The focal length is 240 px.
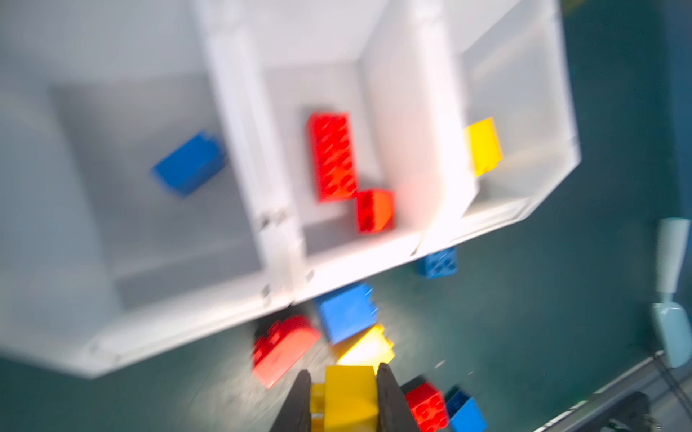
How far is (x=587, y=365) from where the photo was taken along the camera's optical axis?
1.061ft

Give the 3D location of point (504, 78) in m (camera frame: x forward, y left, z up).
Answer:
(0.219, -0.146, 0.127)

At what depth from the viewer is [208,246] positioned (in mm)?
182

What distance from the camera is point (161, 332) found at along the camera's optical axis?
0.14 meters

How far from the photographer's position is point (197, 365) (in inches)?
7.24

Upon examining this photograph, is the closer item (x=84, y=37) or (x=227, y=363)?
(x=84, y=37)

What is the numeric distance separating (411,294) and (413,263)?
2.8 cm

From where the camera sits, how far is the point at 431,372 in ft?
0.82

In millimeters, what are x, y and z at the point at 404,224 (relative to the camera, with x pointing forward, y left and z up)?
(211, -54, 3)

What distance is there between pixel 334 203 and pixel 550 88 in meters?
0.19

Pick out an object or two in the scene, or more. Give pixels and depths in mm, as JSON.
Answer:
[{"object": "yellow lego", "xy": [348, 396], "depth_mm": 76}]

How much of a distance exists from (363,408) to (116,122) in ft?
0.71

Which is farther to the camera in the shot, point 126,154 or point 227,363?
point 227,363

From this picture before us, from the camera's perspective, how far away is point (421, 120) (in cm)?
16.0

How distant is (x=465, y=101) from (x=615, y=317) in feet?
1.18

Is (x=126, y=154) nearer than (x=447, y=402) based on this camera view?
Yes

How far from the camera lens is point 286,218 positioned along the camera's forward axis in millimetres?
126

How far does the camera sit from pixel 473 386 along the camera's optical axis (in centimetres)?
26.6
